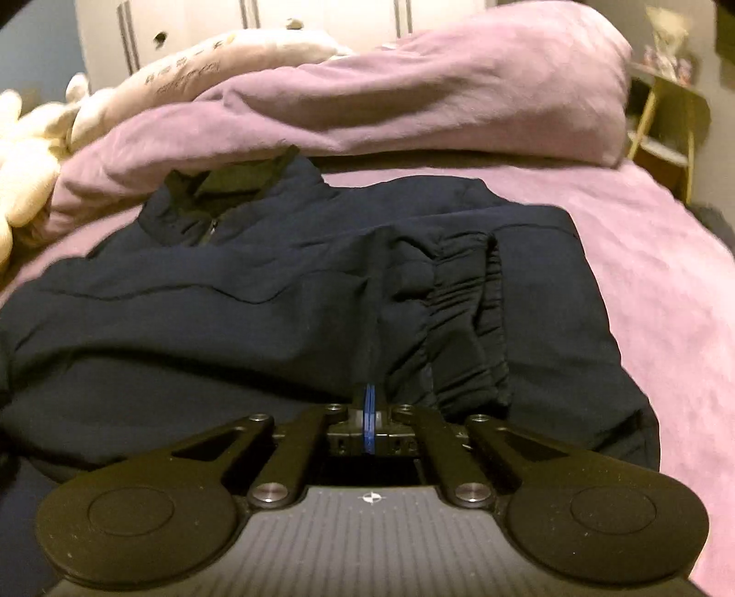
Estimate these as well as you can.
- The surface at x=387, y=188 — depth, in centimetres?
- I'd estimate 28.4cm.
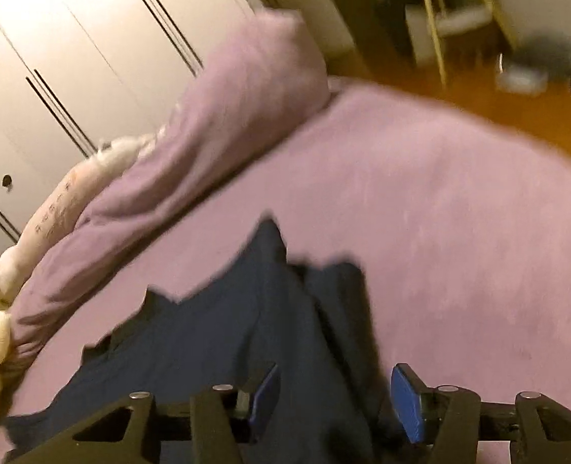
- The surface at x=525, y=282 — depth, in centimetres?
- I'd estimate 22.7cm.
